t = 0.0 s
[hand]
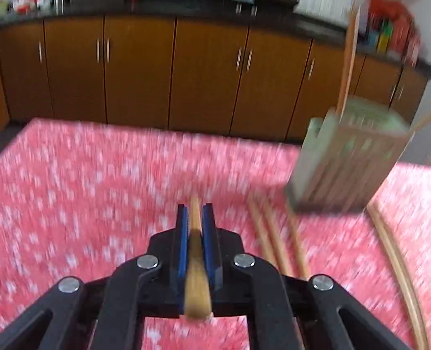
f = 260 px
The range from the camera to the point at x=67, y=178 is 30.1cm.
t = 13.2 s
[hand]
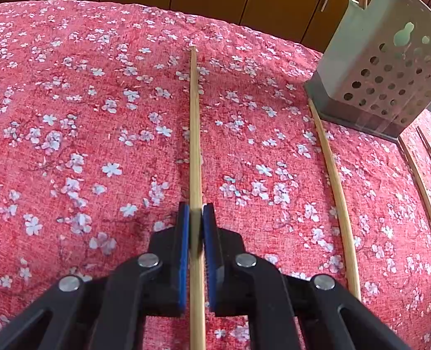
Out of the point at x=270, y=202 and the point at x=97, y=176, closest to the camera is the point at x=97, y=176.
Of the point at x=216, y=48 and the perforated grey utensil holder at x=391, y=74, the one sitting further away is the point at x=216, y=48.
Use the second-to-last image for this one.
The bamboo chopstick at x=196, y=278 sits 8.2cm from the camera.
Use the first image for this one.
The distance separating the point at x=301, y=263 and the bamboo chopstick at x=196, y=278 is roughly 21.8cm.
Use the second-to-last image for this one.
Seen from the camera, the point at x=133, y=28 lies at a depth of 109.9cm.
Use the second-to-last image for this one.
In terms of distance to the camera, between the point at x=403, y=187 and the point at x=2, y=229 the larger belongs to the point at x=403, y=187.
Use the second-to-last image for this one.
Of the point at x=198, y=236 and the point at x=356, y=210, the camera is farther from the point at x=356, y=210.
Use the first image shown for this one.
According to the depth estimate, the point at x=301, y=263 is 26.3cm from the camera.
